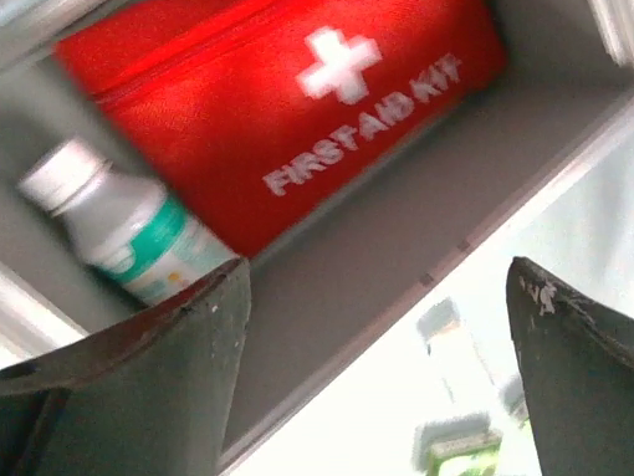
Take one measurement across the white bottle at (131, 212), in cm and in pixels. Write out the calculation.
True size ≈ 4.5 cm
Opposite edges: (84, 262), (160, 183)
Size in the image = √((160 - 84)² + (262 - 183)²) = 110 px
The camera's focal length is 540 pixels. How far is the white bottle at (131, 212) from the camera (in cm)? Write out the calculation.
Distance from the camera = focal length × true size / size in the image = 540 × 4.5 / 110 = 22.1 cm
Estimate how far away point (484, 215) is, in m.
0.224
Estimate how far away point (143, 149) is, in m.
0.226
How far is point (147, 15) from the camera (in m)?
0.218
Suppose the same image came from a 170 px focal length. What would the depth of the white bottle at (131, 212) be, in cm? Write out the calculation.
Distance from the camera = focal length × true size / size in the image = 170 × 4.5 / 110 = 7.0 cm
